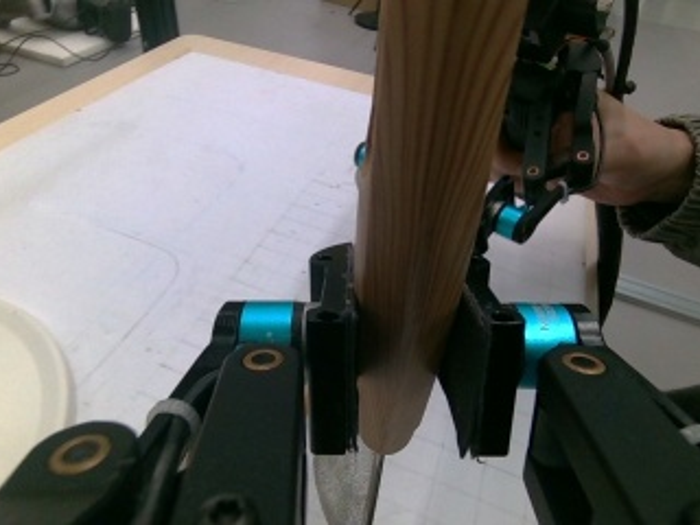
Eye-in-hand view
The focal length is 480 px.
In camera coordinates, the point at (154, 329) has a depth of 29.6cm.
Between the point at (66, 25) and the point at (456, 335), the one closer to the camera is the point at (456, 335).
From where the picture was taken, the point at (497, 57) is about 6.0cm away.
Checking the point at (204, 47) against the point at (230, 171), the one with less depth is the point at (230, 171).
The scene depth at the point at (97, 195) is 38.5cm.
A straight line from the point at (497, 57) to the point at (66, 25) would be 258.0cm long.
The 3D distance between the point at (97, 195) and the point at (204, 47) comes to 37.7cm.
